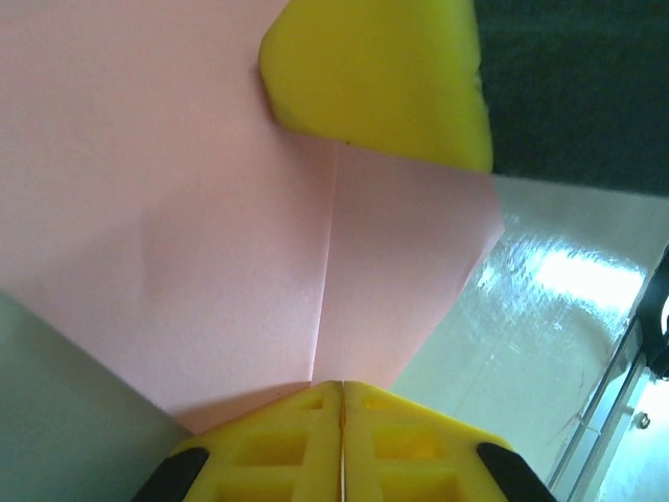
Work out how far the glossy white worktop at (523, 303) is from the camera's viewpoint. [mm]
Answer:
143mm
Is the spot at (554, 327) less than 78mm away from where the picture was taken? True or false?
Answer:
False
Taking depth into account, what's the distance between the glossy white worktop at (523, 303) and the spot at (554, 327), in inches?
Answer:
1.2in
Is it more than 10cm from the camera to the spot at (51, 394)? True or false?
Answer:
False
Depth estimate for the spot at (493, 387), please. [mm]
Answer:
140mm
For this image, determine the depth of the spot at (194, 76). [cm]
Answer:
6.6cm
